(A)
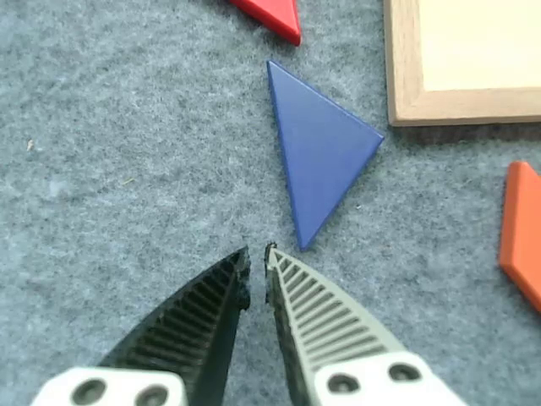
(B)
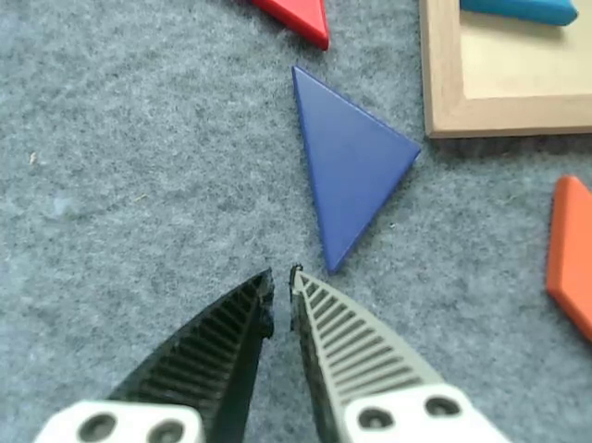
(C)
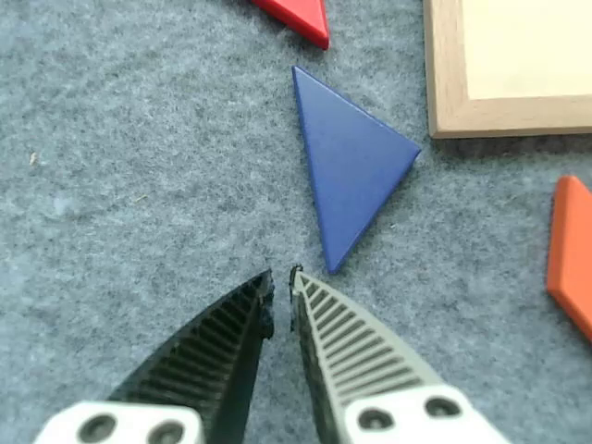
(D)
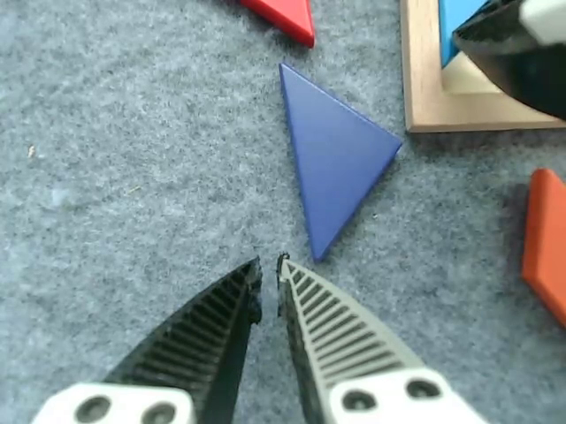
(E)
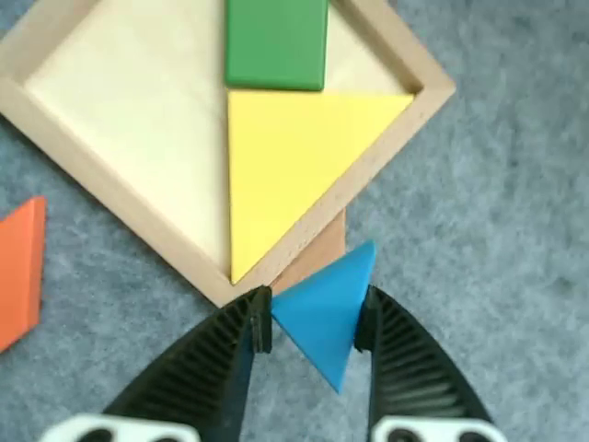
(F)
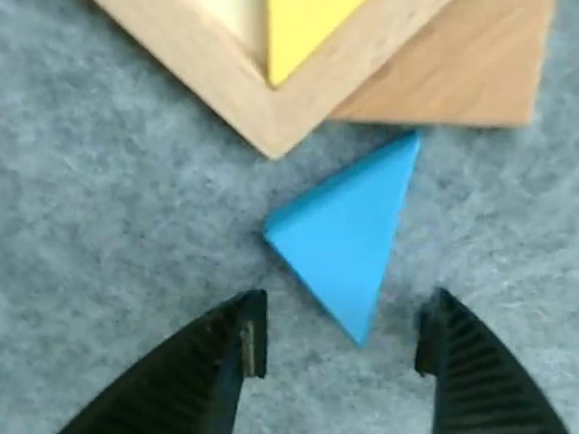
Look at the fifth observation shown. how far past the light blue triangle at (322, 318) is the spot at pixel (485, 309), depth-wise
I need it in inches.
I'd say 2.4 in.
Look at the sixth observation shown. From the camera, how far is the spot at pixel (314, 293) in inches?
Its depth is about 4.3 in.
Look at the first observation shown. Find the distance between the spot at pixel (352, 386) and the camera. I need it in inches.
Looks like 2.8 in.
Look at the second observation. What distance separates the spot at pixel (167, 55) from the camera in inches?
5.5 in.
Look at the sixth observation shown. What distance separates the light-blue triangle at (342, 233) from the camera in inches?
4.1 in or so.
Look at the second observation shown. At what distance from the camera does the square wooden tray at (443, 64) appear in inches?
Depth: 5.0 in.
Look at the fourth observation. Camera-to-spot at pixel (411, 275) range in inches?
It's about 5.2 in away.
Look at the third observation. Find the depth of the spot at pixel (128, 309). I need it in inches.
About 5.3 in.
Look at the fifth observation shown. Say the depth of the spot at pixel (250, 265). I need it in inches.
Somewhere near 6.1 in.
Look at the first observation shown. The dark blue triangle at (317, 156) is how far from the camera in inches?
4.9 in, roughly.
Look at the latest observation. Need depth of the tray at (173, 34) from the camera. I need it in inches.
About 3.4 in from the camera.
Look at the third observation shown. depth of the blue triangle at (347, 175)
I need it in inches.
Close to 4.9 in.
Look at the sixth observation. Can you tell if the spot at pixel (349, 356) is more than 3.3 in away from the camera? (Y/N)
Y.
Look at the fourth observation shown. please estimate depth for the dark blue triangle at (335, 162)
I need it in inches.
It's about 4.9 in away.
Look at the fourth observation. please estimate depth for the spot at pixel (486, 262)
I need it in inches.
Its depth is about 5.1 in.
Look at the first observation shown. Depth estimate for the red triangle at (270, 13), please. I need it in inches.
Around 5.1 in.
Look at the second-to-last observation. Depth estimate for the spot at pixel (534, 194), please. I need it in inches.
Depth: 6.9 in.
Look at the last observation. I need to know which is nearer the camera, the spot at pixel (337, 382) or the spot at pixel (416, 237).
Should be the spot at pixel (416, 237).
